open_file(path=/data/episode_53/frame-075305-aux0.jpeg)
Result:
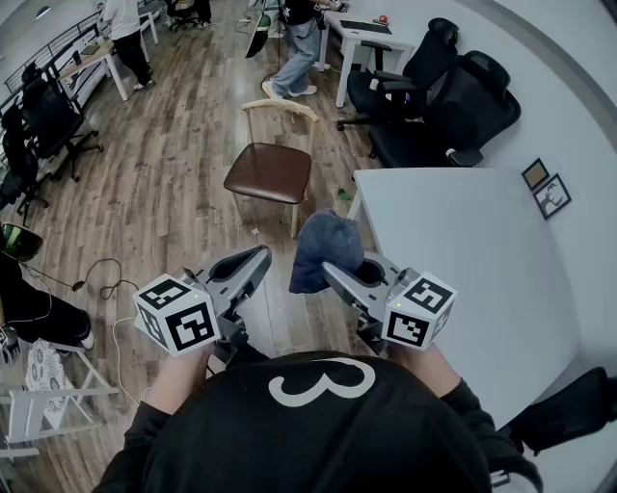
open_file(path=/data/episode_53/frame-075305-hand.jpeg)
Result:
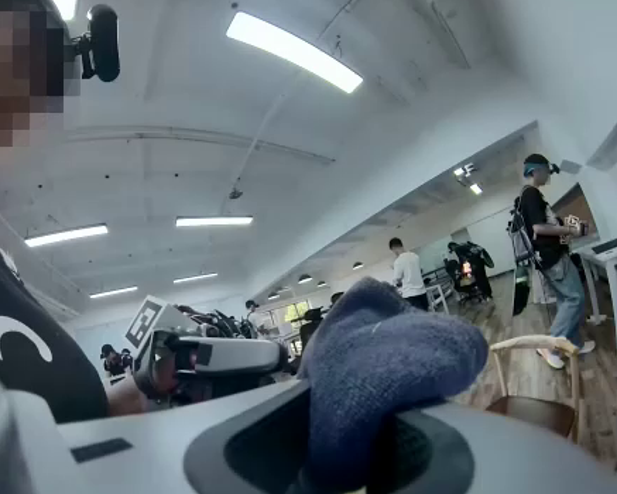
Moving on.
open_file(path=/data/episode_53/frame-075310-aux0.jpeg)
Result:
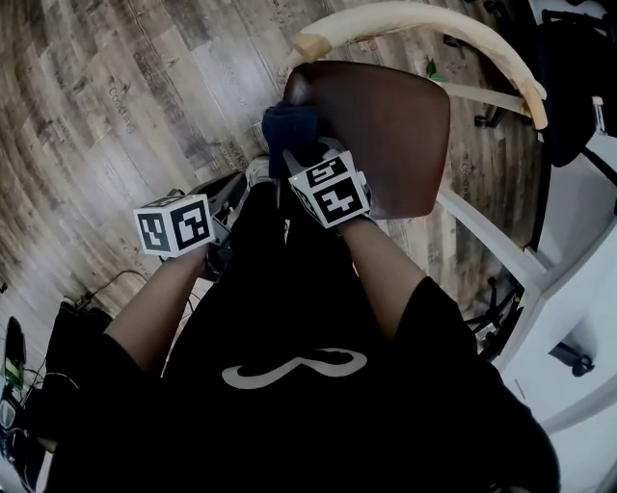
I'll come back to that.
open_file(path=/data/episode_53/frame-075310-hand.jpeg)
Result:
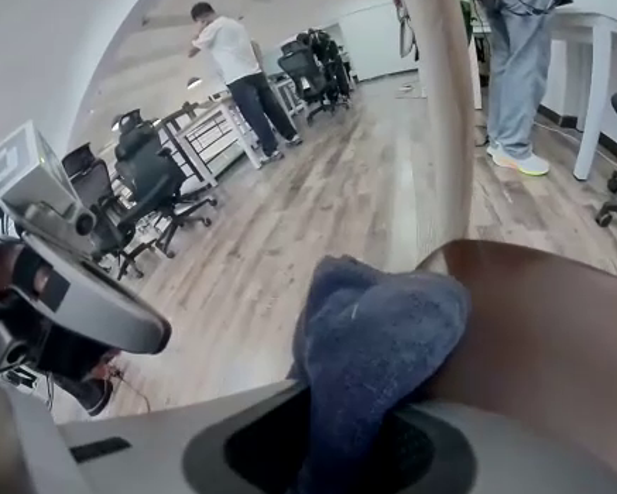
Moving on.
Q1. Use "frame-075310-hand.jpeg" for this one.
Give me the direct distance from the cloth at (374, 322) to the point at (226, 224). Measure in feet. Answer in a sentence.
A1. The Euclidean distance from the cloth at (374, 322) to the point at (226, 224) measures 5.2 ft.

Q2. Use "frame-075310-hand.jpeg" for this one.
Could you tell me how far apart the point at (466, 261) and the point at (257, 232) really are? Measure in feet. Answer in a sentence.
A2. The vector from the point at (466, 261) to the point at (257, 232) has a length of 3.9 ft.

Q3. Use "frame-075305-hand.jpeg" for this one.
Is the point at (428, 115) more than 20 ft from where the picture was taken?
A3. No.

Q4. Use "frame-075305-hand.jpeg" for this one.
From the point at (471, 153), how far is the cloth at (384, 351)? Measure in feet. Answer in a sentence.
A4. The 3D distance between the point at (471, 153) and the cloth at (384, 351) comes to 9.6 ft.

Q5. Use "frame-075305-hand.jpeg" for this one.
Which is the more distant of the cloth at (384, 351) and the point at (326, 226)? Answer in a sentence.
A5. Of the cloth at (384, 351) and the point at (326, 226), the camera is farther from the point at (326, 226).

